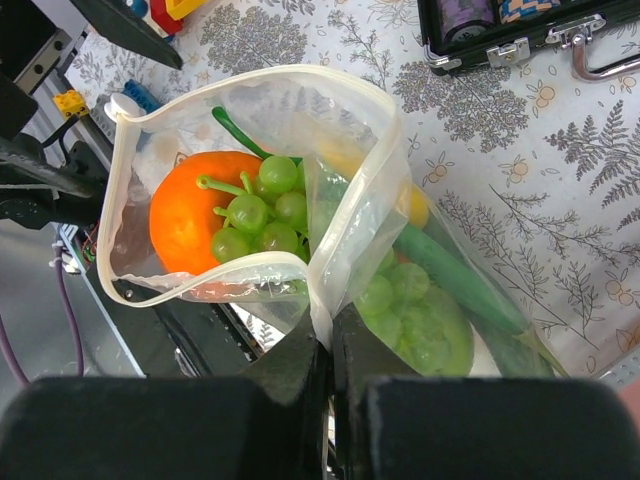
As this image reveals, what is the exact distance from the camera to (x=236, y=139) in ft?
0.711

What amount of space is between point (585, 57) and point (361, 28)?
0.198 meters

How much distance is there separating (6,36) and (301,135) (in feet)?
0.678

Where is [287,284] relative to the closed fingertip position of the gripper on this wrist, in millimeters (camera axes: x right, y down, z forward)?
(-17, -3, 13)

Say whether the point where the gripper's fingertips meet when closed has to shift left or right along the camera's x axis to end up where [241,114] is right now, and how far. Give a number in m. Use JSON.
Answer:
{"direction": "left", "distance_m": 0.041}

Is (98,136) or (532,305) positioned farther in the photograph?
(98,136)

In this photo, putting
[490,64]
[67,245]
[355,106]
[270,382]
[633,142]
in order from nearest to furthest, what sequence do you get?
[270,382], [355,106], [633,142], [490,64], [67,245]

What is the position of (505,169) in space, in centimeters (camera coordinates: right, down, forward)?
(14.3, -5.4, 32.8)

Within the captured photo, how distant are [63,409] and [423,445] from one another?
0.027m

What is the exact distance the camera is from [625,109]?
11.57 inches

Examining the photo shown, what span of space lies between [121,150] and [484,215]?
0.836ft

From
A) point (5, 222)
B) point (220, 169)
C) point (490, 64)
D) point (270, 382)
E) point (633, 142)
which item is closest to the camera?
point (270, 382)

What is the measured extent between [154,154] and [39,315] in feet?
1.619

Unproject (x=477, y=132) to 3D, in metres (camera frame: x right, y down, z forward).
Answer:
(0.126, -0.086, 0.342)

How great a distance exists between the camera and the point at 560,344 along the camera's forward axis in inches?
11.66

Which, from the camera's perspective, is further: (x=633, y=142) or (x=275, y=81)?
(x=633, y=142)

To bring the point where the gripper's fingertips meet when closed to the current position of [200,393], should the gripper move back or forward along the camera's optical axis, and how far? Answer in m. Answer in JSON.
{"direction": "back", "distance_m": 0.116}

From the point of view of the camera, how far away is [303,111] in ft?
0.583

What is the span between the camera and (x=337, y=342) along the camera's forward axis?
96 mm

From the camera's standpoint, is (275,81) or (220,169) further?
(220,169)

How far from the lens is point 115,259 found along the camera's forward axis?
21.2 centimetres

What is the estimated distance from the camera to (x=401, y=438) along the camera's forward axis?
0.031 meters

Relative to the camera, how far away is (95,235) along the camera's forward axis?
535 millimetres

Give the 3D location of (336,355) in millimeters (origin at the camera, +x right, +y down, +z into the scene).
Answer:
(3, 23, 87)

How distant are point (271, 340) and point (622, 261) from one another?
0.964ft

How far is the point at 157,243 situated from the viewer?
0.218 meters

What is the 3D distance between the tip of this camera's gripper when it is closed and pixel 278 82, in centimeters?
8.8
